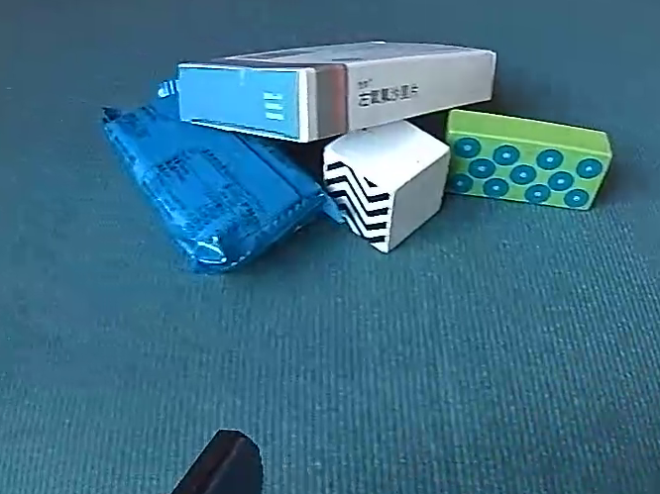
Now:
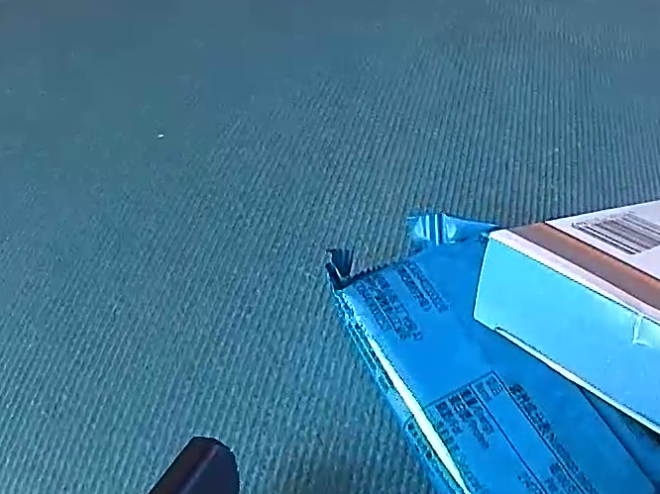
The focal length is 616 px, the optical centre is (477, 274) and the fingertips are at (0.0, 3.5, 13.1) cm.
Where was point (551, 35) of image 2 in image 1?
out of view
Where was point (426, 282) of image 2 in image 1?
[158, 110]
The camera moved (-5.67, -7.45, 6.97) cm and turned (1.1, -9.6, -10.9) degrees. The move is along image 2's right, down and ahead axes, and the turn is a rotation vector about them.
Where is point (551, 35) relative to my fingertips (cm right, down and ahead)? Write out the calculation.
In image 1: out of view, so can't triangulate
Depth ≈ 26.7 cm
Right of the camera ≈ 3.4 cm
Down from the camera ≈ -11.0 cm
From the fingertips = (right, down, depth) - fingertips = (3.4, -11.0, 26.7) - (0.0, 3.5, 13.1) = (3.4, -14.5, 13.6) cm
If I closed now, would that point be between the fingertips? no
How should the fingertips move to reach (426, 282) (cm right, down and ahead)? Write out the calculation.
In image 1: (158, 110)
Lens distortion: too large to triangulate
Depth ≈ 14.0 cm
Right of the camera = (x - centre x) · depth / focal length = (426 - 477) · 14.0 / 616 = -1.2 cm
Down from the camera = (y - centre y) · depth / focal length = (282 - 274) · 14.0 / 616 = 0.2 cm
From the fingertips = (right, down, depth) - fingertips = (-1.2, 0.2, 14.0) - (0.0, 3.5, 13.1) = (-1.2, -3.3, 0.9) cm
If I closed now, would that point be between the fingertips? no
